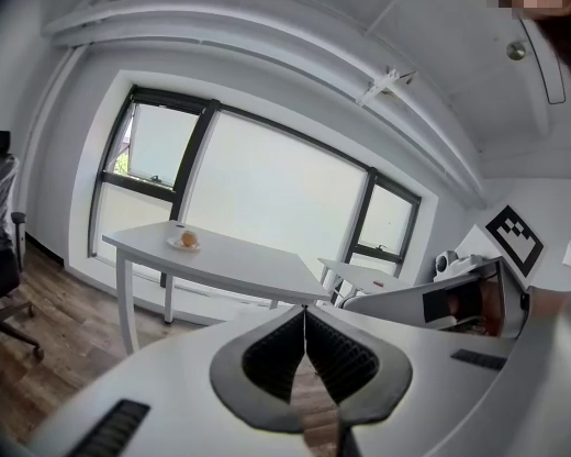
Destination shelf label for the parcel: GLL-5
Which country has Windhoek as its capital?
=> Namibia
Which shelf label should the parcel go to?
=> GLL-5
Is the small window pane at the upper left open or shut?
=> The small window pane at the upper left is tilted open.
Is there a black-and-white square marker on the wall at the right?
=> Yes, there is.
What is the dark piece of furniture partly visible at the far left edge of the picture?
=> An office chair
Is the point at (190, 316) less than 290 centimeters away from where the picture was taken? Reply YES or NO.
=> YES
